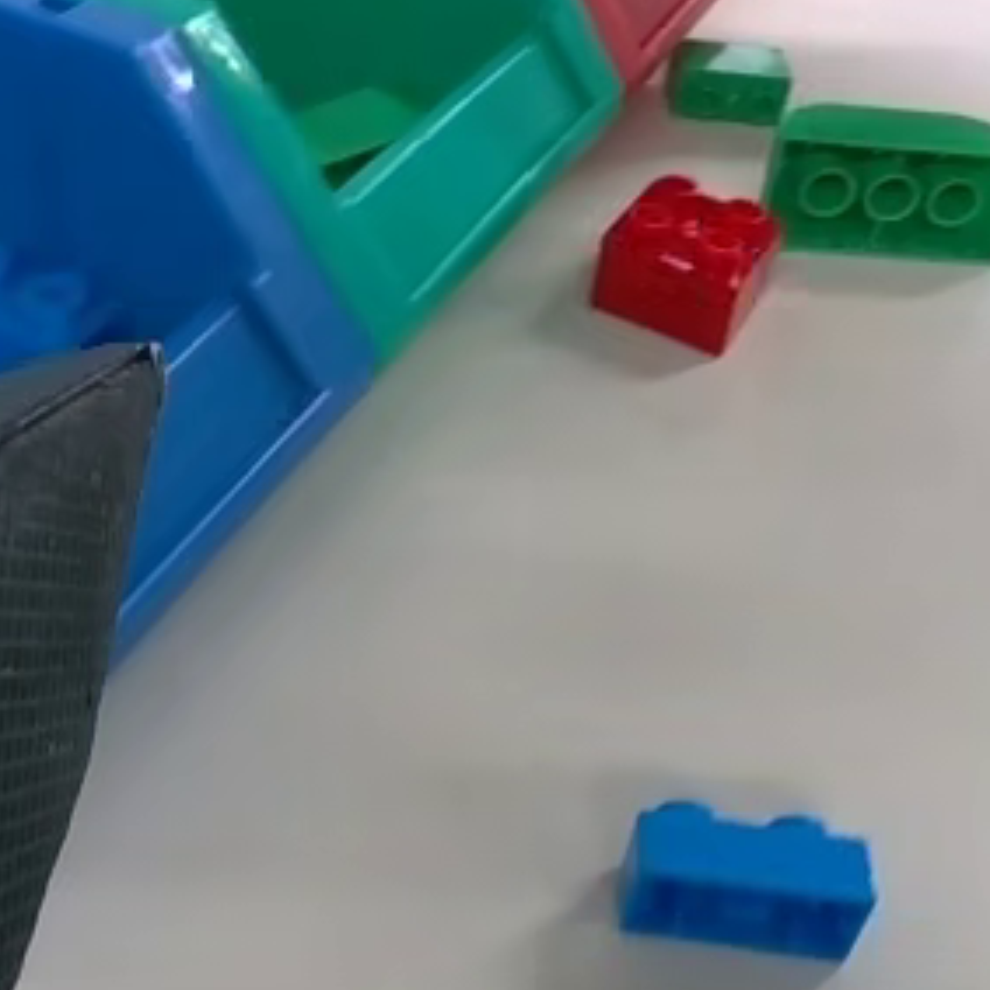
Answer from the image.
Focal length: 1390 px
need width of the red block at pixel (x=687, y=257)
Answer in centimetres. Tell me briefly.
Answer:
Around 3.5 centimeters, I'd say.
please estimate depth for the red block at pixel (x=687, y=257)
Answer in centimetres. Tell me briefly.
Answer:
The depth is 30.0 centimeters.
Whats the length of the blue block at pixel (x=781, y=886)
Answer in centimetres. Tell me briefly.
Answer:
Somewhere around 3.4 centimeters.
